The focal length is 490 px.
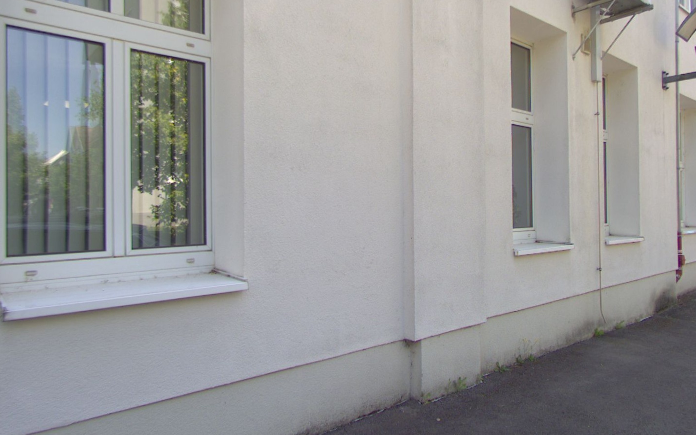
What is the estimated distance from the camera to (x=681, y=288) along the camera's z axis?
812 centimetres

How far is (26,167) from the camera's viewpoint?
9.26 feet

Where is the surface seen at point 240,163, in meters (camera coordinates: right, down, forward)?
(-0.64, -0.31, 2.86)

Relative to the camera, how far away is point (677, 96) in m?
8.68

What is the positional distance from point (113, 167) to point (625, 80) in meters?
6.76

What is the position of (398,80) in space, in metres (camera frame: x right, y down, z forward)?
(0.38, -1.00, 3.64)

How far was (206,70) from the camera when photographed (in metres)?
3.08

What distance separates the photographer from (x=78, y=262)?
260 cm

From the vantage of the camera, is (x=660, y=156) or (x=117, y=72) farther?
(x=660, y=156)

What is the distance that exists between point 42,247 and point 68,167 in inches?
20.9

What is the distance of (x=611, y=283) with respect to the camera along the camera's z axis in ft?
19.6

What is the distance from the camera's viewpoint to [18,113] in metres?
2.84

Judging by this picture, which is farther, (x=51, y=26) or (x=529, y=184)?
(x=529, y=184)

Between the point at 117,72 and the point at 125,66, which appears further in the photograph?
the point at 117,72

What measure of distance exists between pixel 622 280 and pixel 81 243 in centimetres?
608

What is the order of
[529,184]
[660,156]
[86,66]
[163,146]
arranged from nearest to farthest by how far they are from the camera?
[86,66] < [163,146] < [529,184] < [660,156]

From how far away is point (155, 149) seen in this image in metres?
3.36

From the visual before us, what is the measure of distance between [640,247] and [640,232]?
0.78 ft

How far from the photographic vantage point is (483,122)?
4312 millimetres

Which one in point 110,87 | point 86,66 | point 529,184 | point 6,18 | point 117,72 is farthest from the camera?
point 529,184

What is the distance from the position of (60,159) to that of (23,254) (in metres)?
0.63

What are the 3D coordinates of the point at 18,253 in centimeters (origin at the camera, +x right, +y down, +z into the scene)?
(-164, 17, 241)

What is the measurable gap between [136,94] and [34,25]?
0.83 metres
